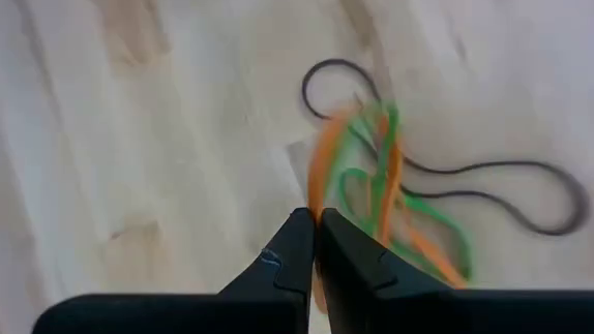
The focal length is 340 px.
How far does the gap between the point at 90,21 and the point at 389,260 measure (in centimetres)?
23.8

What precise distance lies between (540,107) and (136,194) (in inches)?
8.71

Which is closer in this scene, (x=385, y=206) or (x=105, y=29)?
(x=385, y=206)

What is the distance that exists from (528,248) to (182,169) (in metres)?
0.18

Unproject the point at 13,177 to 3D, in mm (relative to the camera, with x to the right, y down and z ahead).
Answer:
(-190, 7, 219)

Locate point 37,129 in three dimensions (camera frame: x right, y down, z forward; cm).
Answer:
(-17.2, -2.5, 21.7)

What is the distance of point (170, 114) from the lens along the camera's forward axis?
0.20 m

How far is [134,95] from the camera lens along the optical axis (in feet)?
0.67

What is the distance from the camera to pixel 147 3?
20.5 centimetres

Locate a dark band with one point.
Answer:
[514,212]

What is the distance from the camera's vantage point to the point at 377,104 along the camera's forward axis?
176mm

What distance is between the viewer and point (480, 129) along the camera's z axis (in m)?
0.17

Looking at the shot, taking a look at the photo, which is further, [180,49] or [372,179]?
[180,49]

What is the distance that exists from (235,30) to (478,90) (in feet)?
0.44

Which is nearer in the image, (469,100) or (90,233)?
(469,100)

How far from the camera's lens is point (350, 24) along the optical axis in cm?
18.1

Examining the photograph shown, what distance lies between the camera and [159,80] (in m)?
0.20

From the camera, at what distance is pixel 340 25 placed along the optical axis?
181 mm
